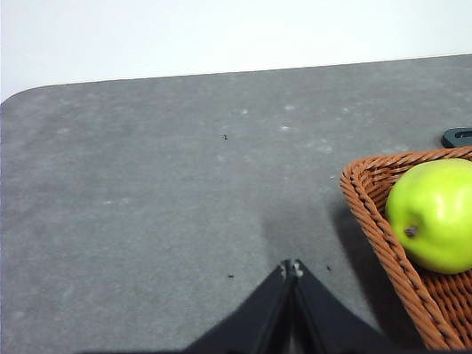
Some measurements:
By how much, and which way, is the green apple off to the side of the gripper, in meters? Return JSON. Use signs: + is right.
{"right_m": 0.091}

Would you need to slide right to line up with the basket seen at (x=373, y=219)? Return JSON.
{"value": true}

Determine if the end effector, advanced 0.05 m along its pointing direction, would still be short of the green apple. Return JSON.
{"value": true}

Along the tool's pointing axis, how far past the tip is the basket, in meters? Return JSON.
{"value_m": 0.110}

